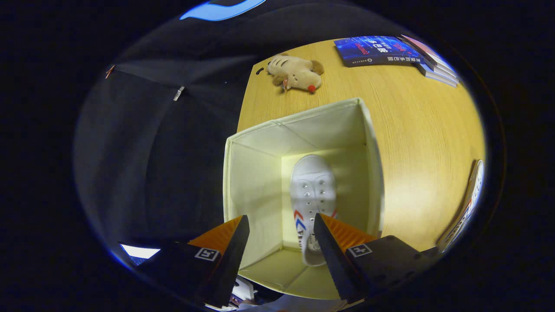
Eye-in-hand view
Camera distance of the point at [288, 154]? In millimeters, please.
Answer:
I'd say 302 mm.
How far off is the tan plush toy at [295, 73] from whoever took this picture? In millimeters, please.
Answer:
Its depth is about 291 mm.
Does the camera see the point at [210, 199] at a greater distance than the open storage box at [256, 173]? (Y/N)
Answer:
Y
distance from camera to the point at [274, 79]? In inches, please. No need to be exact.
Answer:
Approximately 12 in.
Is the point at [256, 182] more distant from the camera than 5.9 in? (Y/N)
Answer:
Y
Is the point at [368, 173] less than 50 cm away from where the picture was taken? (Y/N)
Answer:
Y
